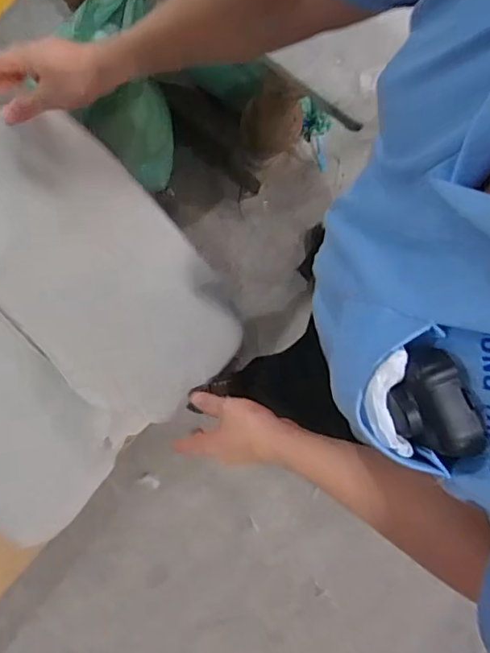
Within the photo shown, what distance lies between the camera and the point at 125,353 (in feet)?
2.063

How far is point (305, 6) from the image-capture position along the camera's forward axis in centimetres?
41.1

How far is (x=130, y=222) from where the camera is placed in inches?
25.40

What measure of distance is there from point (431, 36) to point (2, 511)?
0.843 m

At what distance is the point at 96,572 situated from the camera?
1.355m

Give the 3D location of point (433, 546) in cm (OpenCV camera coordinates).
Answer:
(15.0, 17.7, 46.1)

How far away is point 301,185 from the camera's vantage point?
57.79 inches

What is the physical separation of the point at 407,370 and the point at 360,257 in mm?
114

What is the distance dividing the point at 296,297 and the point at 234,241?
0.763ft

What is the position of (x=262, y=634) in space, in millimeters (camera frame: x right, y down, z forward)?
(30, 770, 1387)

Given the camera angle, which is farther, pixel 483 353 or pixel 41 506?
pixel 41 506

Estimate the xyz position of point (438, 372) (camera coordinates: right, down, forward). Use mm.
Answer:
(89, 20, 258)

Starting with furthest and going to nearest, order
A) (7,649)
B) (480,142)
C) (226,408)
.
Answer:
(7,649) > (226,408) > (480,142)

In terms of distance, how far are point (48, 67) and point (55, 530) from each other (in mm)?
670

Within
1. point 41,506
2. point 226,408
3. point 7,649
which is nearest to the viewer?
point 226,408

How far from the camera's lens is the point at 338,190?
1476mm

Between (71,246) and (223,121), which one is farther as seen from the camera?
(223,121)

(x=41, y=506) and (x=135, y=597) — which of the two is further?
(x=135, y=597)

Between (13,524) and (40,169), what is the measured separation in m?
0.554

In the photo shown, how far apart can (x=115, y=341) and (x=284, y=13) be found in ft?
1.326

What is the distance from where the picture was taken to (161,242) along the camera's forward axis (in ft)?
2.183

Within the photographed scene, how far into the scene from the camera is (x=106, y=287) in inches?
24.74

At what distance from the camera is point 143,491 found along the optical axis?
1355 mm
